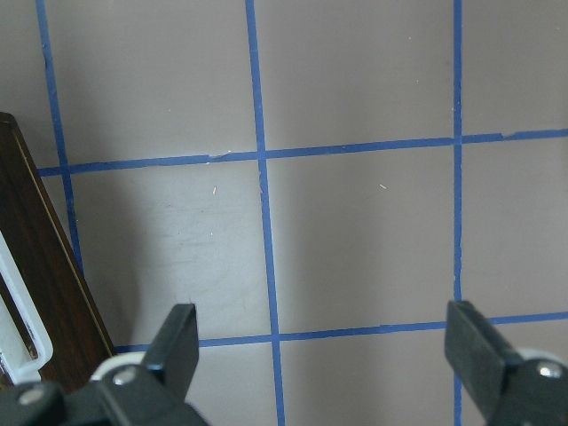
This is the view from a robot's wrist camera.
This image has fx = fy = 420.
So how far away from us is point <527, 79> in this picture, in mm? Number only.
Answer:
488
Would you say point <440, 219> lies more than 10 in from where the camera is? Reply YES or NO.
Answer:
YES.
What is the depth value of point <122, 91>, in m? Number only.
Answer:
0.483
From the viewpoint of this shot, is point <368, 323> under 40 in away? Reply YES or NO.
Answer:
YES.
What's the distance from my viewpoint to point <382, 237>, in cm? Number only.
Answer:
51.6
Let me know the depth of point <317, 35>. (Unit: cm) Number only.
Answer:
47.6
